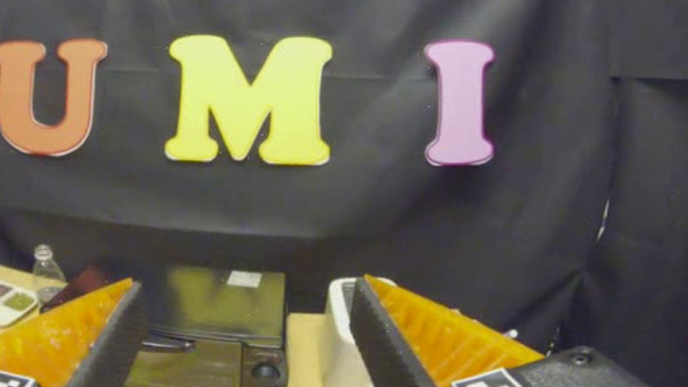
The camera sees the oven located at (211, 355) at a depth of 18.7 inches.
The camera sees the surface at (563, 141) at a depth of 35.8 inches.
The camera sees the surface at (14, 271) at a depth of 29.6 inches.
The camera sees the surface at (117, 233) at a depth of 32.2 inches.
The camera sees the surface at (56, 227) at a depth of 31.3 inches.
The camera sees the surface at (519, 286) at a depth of 38.7 inches.
